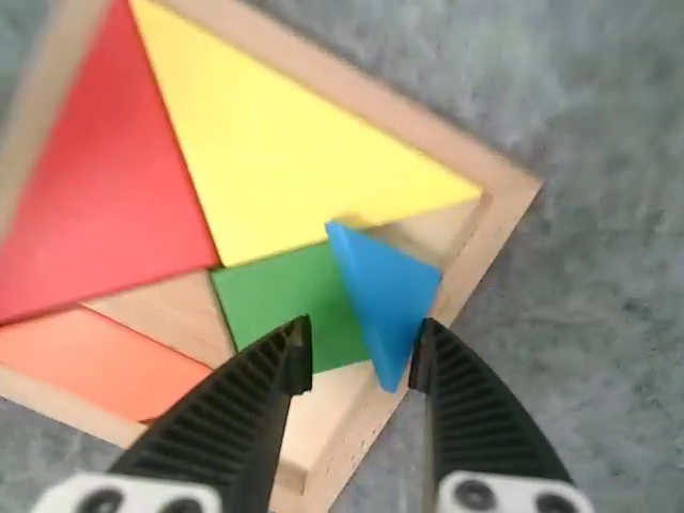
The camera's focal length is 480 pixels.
The straight-line distance between the yellow triangle at pixel (279, 182) and the blue triangle at pixel (387, 290) is 39 millimeters.
The camera is separated from the yellow triangle at pixel (279, 182) by 124 millimeters.
The scene depth at the blue triangle at pixel (387, 290) is 125 millimeters.
Along the camera's viewing axis, the tray at pixel (502, 214) is 127 millimeters out.
distance from the tray at pixel (502, 214) to the red triangle at pixel (97, 204) is roughly 104 millimeters
